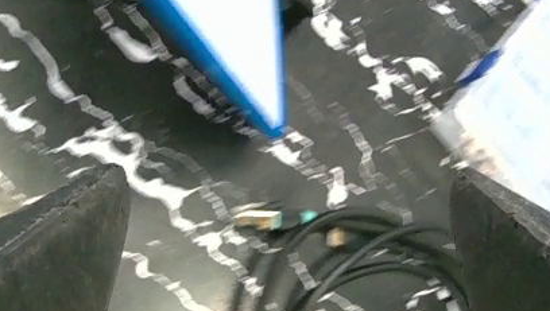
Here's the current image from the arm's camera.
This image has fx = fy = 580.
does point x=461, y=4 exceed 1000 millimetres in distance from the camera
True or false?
false
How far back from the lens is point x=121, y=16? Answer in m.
about 0.312 metres
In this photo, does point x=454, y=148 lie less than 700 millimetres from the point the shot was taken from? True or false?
true
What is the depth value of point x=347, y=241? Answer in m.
about 0.328 metres
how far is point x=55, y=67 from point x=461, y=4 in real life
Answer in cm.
about 29.0 centimetres
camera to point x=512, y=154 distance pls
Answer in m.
about 0.352 metres
